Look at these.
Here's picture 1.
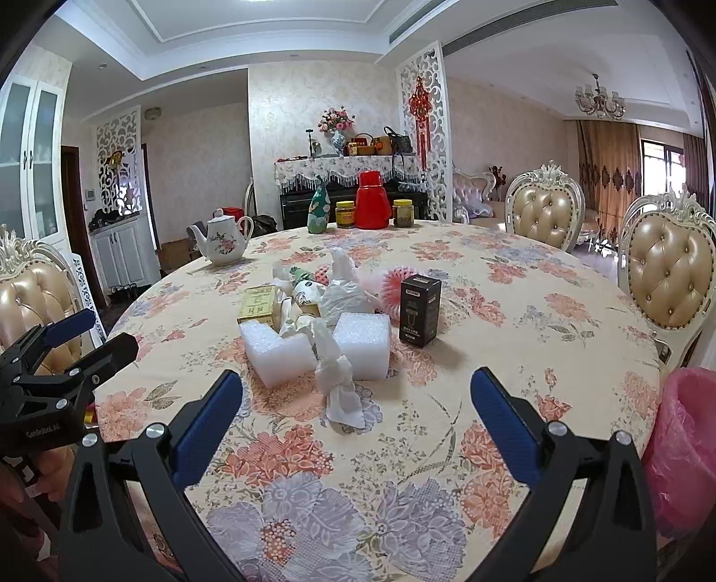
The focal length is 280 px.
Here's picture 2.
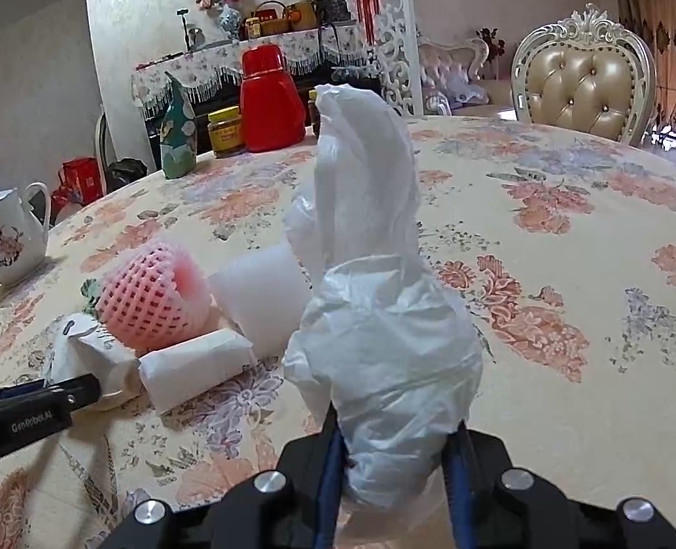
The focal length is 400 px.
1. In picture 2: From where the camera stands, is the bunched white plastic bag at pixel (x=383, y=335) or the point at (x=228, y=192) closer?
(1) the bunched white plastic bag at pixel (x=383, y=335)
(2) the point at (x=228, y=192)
1
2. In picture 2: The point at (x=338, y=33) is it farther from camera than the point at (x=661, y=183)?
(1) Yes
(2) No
1
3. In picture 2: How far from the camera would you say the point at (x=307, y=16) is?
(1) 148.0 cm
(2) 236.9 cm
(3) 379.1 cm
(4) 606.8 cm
2
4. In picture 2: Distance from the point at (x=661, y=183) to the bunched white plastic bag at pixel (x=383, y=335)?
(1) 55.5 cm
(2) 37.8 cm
1
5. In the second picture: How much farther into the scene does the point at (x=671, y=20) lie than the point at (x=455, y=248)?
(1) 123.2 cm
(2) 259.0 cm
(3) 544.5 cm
2
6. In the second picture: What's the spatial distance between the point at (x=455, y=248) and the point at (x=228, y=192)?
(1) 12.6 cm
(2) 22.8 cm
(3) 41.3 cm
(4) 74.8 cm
3
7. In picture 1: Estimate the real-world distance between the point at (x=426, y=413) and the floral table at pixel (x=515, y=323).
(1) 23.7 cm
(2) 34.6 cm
1
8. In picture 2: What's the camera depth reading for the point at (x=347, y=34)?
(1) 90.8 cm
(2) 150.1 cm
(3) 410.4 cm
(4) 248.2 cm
4
